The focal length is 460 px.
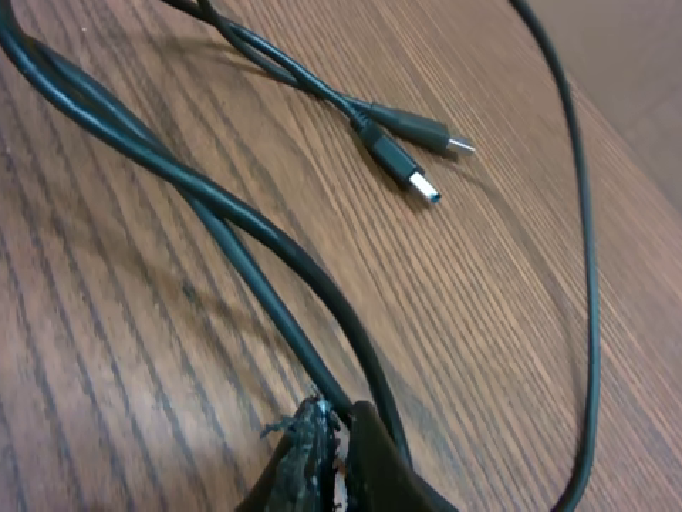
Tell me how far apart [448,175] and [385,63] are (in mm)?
74

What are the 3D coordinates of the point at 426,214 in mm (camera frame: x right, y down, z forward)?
(35, -17, 186)

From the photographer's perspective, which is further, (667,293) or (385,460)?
(667,293)

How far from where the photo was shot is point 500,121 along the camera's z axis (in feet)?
0.833

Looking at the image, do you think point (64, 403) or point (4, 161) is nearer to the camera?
point (64, 403)

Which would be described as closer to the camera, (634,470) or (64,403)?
(64,403)

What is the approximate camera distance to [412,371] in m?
0.144

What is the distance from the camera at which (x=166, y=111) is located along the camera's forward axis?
0.520 ft

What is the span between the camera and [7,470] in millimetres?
93

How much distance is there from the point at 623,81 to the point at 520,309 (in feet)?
0.745

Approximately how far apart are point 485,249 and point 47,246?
0.153 metres

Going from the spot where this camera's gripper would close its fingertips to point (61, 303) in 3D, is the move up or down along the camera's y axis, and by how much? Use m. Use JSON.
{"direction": "up", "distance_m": 0.023}

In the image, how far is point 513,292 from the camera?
18.3 cm

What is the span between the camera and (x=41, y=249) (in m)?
0.118

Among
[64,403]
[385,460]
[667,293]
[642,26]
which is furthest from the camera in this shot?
[642,26]

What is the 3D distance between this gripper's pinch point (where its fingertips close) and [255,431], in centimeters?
3.2

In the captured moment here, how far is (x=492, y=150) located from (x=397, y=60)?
0.069 m

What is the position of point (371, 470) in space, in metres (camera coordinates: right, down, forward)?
(0.004, 0.030, 0.064)

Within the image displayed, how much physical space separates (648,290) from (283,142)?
0.192 metres

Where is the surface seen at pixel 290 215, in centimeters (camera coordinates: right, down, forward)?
(-1.7, -1.4, 15.7)

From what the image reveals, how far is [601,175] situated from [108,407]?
10.92 inches

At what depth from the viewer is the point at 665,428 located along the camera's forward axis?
0.586 ft

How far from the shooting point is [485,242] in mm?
192

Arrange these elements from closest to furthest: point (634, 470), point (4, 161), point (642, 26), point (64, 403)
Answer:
point (64, 403) → point (4, 161) → point (634, 470) → point (642, 26)

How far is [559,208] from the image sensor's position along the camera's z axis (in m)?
0.231

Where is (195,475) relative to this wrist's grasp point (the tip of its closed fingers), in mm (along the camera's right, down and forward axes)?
(-34, 16, 10)

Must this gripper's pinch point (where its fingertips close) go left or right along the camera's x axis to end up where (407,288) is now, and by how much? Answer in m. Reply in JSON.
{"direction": "right", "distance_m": 0.022}
